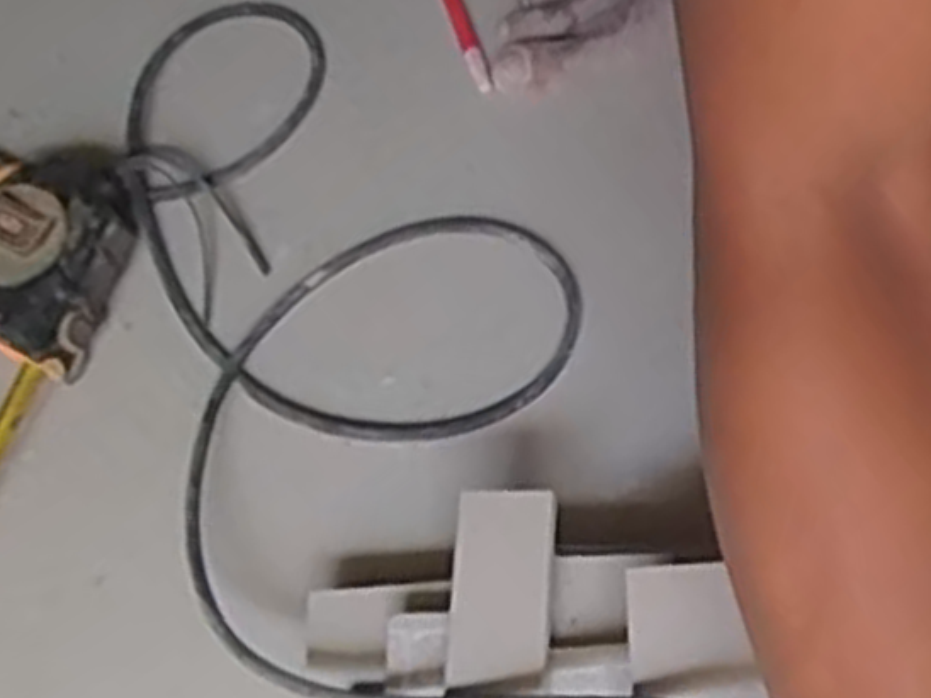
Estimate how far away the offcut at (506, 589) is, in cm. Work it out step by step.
Endpoints: (505, 490), (495, 684)
True size ≈ 7.7 cm
Size in pixels = √((505 − 495)² + (684 − 490)²) = 194 px
Focal length ≈ 1220 px
Depth = focal length × true size ÷ size in pixels = 1220 × 7.7 ÷ 194 = 48.4 cm
